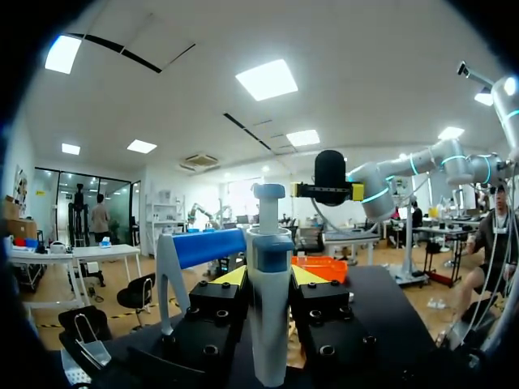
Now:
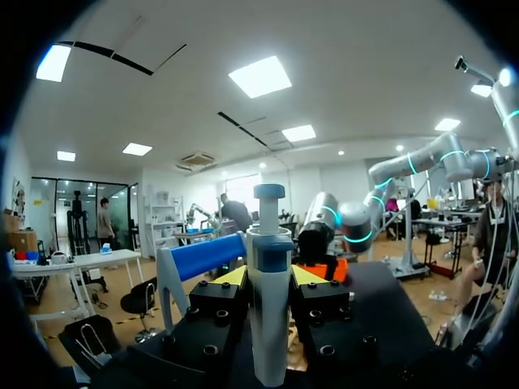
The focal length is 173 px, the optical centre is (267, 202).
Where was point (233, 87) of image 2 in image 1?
[239, 89]
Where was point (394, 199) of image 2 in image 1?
[395, 207]
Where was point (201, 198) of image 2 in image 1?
[203, 199]
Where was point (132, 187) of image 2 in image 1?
[135, 184]
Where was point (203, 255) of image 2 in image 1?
[205, 246]
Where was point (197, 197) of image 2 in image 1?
[199, 197]
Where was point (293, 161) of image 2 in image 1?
[297, 166]
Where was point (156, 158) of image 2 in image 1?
[160, 156]
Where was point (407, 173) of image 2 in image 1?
[408, 174]
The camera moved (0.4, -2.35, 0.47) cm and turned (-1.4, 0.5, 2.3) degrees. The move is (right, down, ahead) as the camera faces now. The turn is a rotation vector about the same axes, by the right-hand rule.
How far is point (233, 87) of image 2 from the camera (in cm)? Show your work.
Match in image 1: (239, 89)
Lens distortion: too large to triangulate
Depth by eye ≈ 182.0 cm
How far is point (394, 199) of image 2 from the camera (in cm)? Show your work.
Match in image 1: (395, 207)
Lens distortion: too large to triangulate
Depth by eye ≈ 439.7 cm
